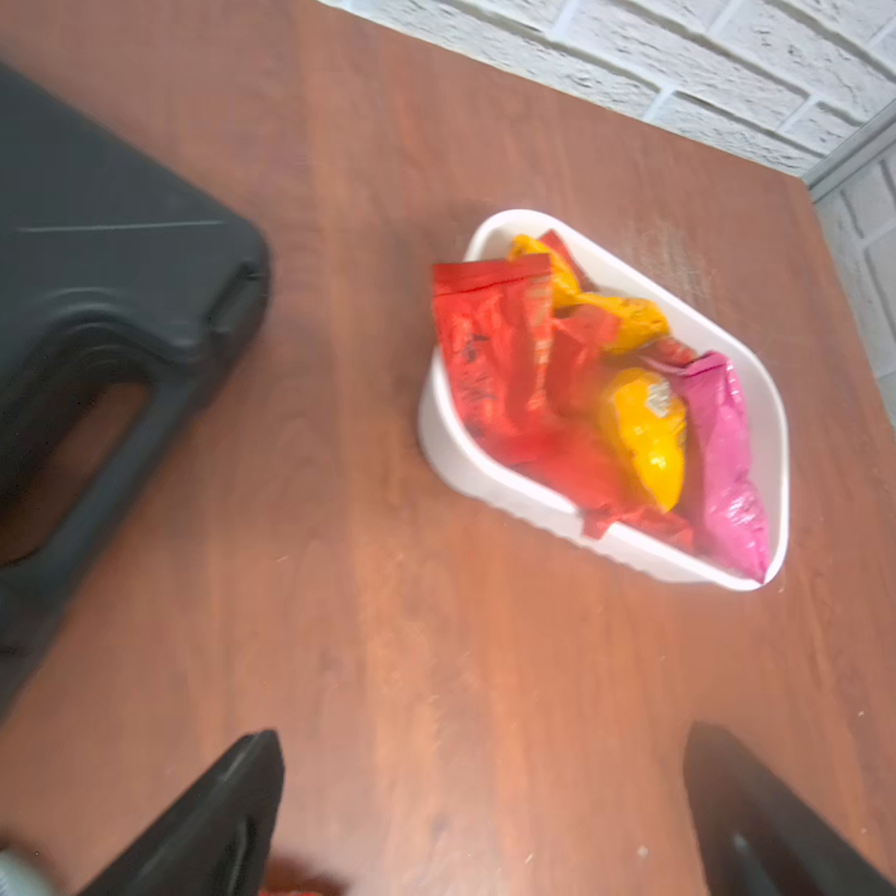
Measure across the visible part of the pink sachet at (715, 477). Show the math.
True span: about 11.3 cm
Opposite edges: (691, 363), (735, 570)
Apparent span = sqrt((735 - 691)^2 + (570 - 363)^2) = 212 px
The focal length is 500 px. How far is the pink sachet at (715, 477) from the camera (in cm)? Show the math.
Distance from the camera = focal length * true span / apparent span = 500 * 11.3 / 212 = 26.7 cm
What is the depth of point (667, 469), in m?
0.23
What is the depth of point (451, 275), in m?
0.23
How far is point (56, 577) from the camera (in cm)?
17.2
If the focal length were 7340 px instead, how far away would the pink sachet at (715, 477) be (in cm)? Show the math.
Distance from the camera = focal length * true span / apparent span = 7340 * 11.3 / 212 = 391.2 cm
